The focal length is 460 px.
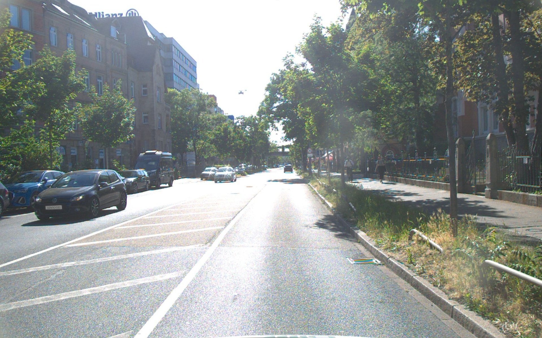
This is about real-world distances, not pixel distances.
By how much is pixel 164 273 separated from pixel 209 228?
15.4 ft

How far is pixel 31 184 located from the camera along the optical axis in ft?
58.9

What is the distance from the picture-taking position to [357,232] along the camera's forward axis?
10.5m

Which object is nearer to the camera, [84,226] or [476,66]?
[84,226]

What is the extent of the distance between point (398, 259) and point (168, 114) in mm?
63283

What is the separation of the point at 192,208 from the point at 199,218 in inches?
139

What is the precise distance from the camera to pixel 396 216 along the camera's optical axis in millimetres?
10440

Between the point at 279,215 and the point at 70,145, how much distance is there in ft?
124

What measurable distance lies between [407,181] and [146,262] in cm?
1990

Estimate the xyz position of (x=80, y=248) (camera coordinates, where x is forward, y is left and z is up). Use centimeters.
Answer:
(860, 368, -149)

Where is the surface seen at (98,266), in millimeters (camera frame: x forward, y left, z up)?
(7110, 2762, -1497)

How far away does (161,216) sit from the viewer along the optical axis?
14.1 metres

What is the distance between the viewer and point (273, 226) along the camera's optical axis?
38.1ft

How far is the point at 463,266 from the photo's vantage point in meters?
5.45

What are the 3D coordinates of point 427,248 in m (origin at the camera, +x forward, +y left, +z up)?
(6.84, -2.28, -1.18)

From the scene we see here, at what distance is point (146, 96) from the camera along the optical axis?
60380mm

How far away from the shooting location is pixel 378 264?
7.54m

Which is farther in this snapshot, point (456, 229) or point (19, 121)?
point (19, 121)

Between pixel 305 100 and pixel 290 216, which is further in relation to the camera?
pixel 305 100

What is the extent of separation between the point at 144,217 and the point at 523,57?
11.5 metres

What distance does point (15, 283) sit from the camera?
19.8 feet

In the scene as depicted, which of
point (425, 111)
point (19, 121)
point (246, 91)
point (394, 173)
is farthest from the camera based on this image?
point (246, 91)

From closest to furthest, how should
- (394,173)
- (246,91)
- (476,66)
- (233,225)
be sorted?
(233,225), (476,66), (394,173), (246,91)
